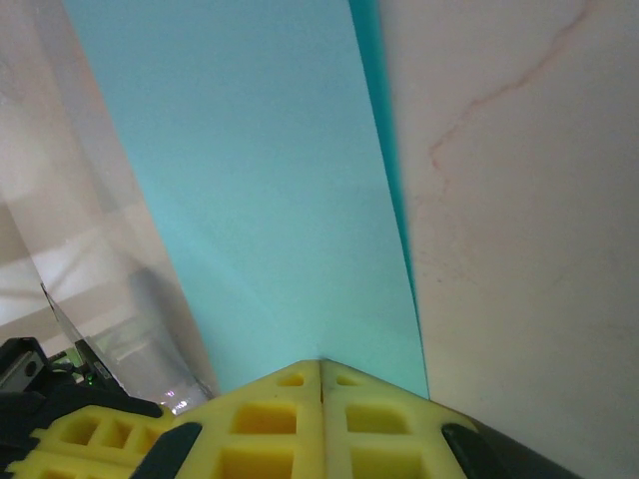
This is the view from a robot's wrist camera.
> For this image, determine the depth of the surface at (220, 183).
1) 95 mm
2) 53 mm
1
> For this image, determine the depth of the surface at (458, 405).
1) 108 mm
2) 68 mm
2
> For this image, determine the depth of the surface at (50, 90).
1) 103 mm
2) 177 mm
2
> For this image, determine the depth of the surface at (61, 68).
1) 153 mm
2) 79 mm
1
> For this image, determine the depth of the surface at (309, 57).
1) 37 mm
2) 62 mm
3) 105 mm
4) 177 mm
2
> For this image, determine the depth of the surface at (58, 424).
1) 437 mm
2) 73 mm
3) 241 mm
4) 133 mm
4
